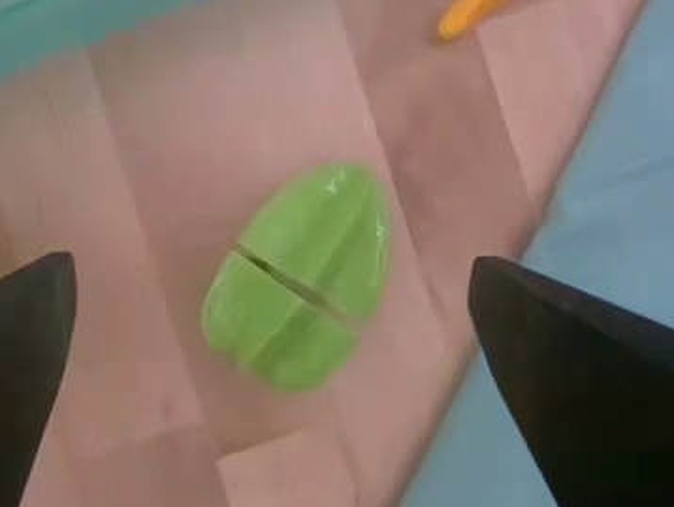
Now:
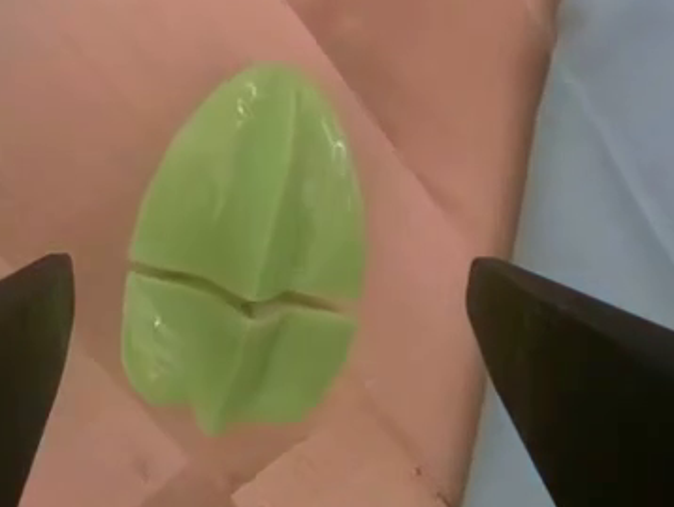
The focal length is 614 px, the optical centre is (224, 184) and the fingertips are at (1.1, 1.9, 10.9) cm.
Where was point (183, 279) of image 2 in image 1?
[264, 268]
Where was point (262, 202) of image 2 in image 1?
[326, 240]
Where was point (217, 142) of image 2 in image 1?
[313, 194]
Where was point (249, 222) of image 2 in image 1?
[315, 247]
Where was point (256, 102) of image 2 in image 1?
[344, 181]
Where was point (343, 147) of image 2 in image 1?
[384, 232]
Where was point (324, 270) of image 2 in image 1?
[348, 295]
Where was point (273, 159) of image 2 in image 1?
[341, 219]
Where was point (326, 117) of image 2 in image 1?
[380, 210]
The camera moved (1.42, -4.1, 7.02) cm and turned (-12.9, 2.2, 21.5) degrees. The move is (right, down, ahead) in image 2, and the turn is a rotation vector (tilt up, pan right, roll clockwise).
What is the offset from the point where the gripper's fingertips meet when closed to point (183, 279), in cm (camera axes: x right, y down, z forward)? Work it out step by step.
Match in image 1: (264, 268)
Lens distortion: small
Without the rotation = (264, 268) rotated by (12.9, -2.2, -21.5) degrees = (243, 116)
Disparity in y = 116 - 279 = -163 px
Pixels from centre = 116 - 184 = -68 px
Depth = (focal length * move down - pixels from centre * move ahead) / disparity = (614 * (-4.1) - (-68) * 7.02) / (-163) = (-2517.4 - (-477.36)) / (-163) = -2040.04 / (-163) = 12.5 cm
Right of the camera = (x - centre x) * depth / focal length = (183 - 224) * 12.5 / 614 = -0.8 cm
Down from the camera = (y - centre y) * depth / focal length = (279 - 184) * 12.5 / 614 = 1.9 cm
Offset = (right, down, depth) - fingertips = (-0.8, 1.9, 12.5) - (1.1, 1.9, 10.9) = (-1.9, 0.0, 1.6) cm
Between the fingers? maybe
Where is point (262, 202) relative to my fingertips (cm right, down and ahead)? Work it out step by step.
Match in image 1: (326, 240)
Lens distortion: small
Without the rotation = (326, 240) rotated by (12.9, -2.2, -21.5) degrees = (291, 67)
Disparity in y = 67 - 202 = -135 px
Pixels from centre = 67 - 184 = -117 px
Depth = (focal length * move down - pixels from centre * move ahead) / disparity = (614 * (-4.1) - (-117) * 7.02) / (-135) = (-2517.4 - (-821.34)) / (-135) = -1696.06 / (-135) = 12.6 cm
Right of the camera = (x - centre x) * depth / focal length = (262 - 224) * 12.6 / 614 = 0.8 cm
Down from the camera = (y - centre y) * depth / focal length = (202 - 184) * 12.6 / 614 = 0.4 cm
Offset = (right, down, depth) - fingertips = (0.8, 0.4, 12.6) - (1.1, 1.9, 10.9) = (-0.3, -1.5, 1.7) cm
Between the fingers? no
